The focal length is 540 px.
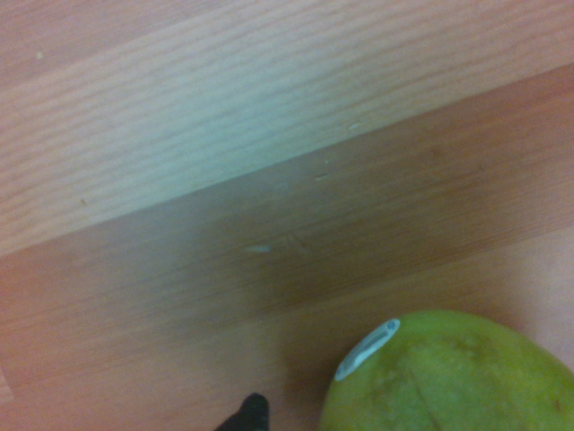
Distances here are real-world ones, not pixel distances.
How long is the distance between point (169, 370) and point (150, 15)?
86mm

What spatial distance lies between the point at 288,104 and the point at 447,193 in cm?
4.3

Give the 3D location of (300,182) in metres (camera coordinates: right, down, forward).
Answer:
(0.003, -0.006, 0.130)

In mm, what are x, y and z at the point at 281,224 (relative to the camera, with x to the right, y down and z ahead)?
(-2, 4, 132)

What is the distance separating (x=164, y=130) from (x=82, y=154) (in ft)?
0.067

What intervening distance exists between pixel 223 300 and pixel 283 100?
0.167ft

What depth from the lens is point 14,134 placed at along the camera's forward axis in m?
0.130

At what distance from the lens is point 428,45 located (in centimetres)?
12.5

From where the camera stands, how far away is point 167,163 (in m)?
0.130

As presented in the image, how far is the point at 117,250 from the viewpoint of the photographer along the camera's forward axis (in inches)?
5.27

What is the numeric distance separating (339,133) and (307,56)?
1.9 centimetres

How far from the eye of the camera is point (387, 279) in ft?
0.435

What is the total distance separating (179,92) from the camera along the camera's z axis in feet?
0.417

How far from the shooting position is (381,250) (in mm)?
131

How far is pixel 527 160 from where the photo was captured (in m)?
0.128

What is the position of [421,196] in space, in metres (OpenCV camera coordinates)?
(0.031, -0.003, 0.129)

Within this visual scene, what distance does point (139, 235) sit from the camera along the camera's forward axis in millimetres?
133
